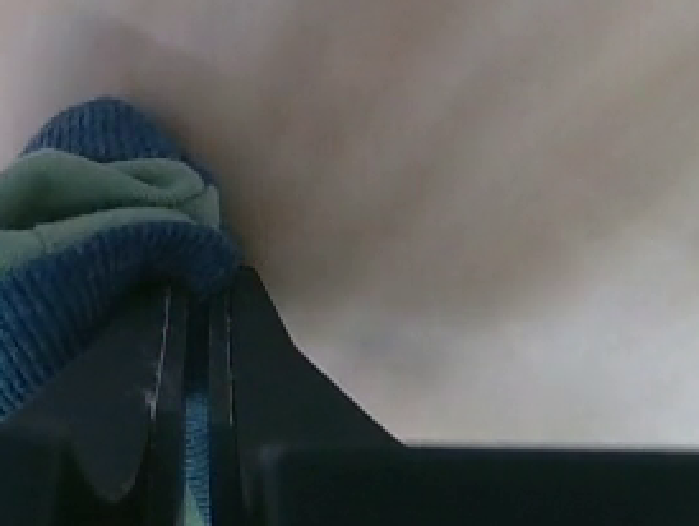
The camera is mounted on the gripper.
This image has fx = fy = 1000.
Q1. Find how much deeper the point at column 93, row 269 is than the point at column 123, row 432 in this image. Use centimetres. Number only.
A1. 3.7

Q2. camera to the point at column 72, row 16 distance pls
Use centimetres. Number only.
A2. 13.5

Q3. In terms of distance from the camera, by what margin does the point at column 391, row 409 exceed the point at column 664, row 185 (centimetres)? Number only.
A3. 3.4

